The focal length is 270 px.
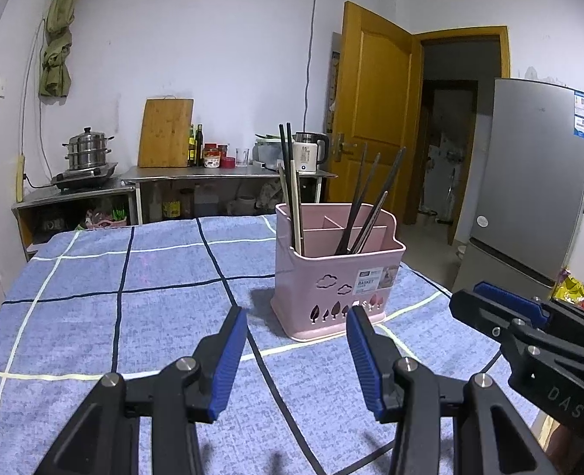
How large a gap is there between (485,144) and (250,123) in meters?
2.147

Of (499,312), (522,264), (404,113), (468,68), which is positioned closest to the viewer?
(499,312)

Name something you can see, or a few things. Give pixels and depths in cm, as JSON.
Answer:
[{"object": "worktop", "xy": [126, 315], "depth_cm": 25.5}]

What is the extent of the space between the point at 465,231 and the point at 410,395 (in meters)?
2.848

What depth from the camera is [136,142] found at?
1.240 meters

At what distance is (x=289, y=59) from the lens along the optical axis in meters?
1.372

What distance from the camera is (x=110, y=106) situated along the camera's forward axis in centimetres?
110.5

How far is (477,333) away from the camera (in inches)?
11.02

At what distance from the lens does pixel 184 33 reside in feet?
3.611

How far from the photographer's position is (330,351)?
0.808 feet

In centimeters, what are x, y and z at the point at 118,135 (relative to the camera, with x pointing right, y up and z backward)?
(-97.2, 57.8, -117.9)

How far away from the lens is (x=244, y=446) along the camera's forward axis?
5.71 inches

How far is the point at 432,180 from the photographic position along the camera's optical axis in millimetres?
2954

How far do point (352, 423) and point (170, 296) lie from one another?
250 mm

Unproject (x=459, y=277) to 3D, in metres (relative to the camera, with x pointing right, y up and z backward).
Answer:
(0.708, -0.166, -0.959)

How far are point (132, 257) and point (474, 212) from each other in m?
2.771

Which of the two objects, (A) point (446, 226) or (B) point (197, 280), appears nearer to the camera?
(B) point (197, 280)

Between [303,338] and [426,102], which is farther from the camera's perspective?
[426,102]
